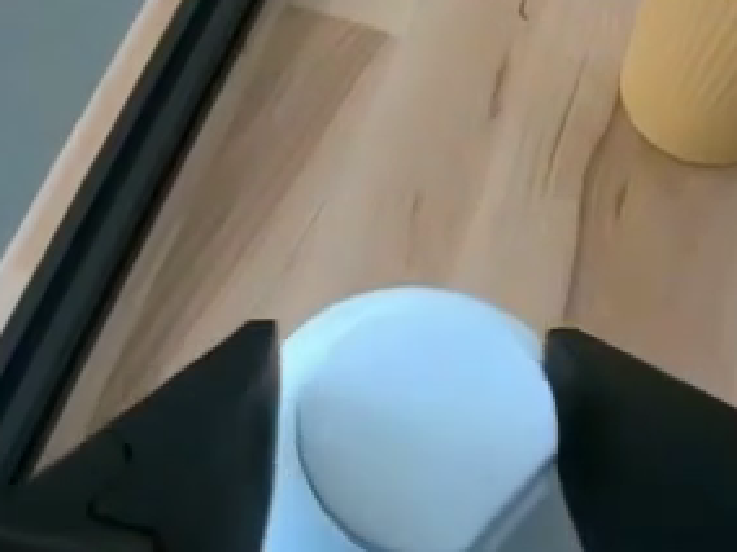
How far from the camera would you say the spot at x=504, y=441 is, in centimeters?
10.4
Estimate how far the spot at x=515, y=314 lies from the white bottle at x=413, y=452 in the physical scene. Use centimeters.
16.1
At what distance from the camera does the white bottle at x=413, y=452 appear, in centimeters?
10.4
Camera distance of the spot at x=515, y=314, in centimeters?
26.0
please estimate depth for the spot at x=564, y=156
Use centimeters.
27.8
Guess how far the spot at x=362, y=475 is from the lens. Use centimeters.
10.3
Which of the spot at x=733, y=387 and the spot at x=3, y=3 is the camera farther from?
spot at x=3, y=3
